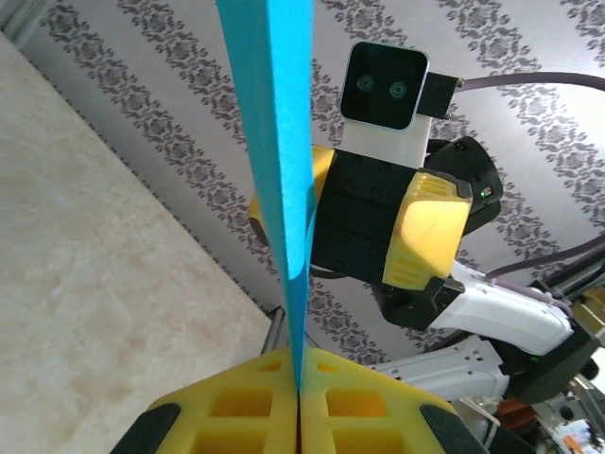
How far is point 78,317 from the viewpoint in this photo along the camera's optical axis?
413 mm

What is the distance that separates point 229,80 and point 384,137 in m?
0.530

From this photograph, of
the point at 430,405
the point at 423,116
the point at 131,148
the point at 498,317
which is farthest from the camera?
the point at 131,148

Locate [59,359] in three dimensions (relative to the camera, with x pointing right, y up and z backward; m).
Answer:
(-0.236, -0.129, -0.366)

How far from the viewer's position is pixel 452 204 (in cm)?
14.1

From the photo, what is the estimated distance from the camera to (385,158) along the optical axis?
0.218 meters

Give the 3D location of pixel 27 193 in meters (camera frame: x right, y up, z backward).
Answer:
(-0.338, 0.046, -0.463)

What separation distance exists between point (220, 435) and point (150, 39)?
0.753 metres

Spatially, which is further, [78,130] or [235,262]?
[235,262]

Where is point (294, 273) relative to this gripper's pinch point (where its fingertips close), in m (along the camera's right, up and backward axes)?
(-0.001, 0.027, 0.028)

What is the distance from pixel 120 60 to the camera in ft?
2.226

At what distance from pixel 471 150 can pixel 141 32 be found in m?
0.637

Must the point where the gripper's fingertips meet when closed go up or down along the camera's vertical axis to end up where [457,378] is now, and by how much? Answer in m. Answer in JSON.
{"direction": "down", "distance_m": 0.129}

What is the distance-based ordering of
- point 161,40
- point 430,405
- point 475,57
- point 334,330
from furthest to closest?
point 334,330, point 161,40, point 475,57, point 430,405

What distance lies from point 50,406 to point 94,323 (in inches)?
4.08

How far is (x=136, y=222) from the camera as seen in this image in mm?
597

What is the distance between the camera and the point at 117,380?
40.1cm

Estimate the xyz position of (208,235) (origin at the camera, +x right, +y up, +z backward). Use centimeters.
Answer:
(-17.9, -1.0, -76.1)

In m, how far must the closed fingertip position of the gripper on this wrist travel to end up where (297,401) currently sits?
0.027

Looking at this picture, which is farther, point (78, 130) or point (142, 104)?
point (142, 104)

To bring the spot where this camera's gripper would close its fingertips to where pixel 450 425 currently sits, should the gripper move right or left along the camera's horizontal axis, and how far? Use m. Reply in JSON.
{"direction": "right", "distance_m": 0.024}

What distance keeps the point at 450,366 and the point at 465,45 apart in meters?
0.509

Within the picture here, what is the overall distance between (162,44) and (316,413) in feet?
2.438

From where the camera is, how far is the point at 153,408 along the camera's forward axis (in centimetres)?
6.4

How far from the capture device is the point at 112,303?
46.2 centimetres

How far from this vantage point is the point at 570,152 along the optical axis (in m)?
0.640

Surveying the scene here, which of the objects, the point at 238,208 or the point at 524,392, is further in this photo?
the point at 238,208
